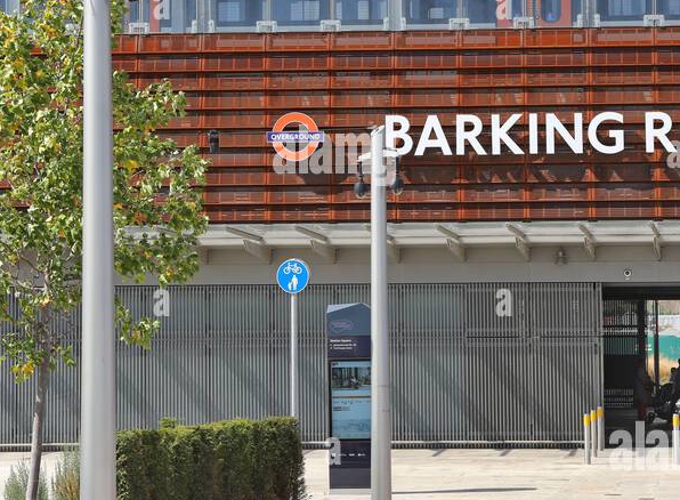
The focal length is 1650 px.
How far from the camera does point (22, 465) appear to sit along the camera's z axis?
740 inches

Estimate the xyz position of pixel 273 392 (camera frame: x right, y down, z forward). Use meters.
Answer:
(-1.48, 3.14, 36.58)

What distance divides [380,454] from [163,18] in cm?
1753

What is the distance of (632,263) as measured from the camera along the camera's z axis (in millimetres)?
36134

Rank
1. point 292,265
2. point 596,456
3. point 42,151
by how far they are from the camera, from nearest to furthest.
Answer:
point 42,151 < point 292,265 < point 596,456

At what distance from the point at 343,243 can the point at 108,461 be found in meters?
22.6

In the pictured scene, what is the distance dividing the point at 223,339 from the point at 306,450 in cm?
306

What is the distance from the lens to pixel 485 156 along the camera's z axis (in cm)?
3635

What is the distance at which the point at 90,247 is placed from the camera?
13.6 metres

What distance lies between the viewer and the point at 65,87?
1747 centimetres

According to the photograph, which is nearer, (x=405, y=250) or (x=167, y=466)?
(x=167, y=466)

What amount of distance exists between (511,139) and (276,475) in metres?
16.6

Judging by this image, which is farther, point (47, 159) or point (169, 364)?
point (169, 364)

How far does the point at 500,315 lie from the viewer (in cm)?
3640

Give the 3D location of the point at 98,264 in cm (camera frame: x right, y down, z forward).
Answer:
(-198, 12, 1352)

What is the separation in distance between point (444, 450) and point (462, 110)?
7.47 m

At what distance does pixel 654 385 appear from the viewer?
43.9 m

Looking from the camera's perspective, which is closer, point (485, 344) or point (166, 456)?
point (166, 456)

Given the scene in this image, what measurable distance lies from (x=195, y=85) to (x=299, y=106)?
94.1 inches

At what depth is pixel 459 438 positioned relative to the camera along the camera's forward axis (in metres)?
36.3

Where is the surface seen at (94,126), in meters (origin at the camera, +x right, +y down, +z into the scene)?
(-2.02, -1.02, 13.55)

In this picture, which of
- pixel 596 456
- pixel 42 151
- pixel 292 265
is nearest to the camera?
pixel 42 151

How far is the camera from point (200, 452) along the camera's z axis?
60.6 feet
